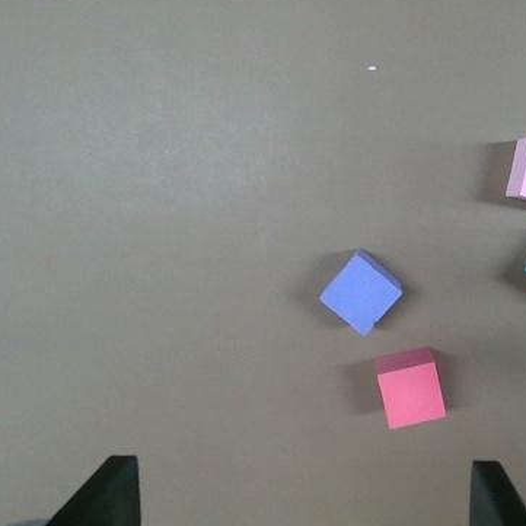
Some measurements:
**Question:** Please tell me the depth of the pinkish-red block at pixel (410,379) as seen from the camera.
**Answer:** Looks like 570 mm.

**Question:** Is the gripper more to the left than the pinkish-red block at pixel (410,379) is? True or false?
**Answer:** True.

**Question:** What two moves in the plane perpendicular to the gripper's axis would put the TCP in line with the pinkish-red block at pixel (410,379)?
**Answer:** It's 79 mm right and 78 mm down in the gripper's frame.

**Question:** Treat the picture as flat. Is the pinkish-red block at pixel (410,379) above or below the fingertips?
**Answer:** In the picture, the pinkish-red block at pixel (410,379) is above the fingertips.

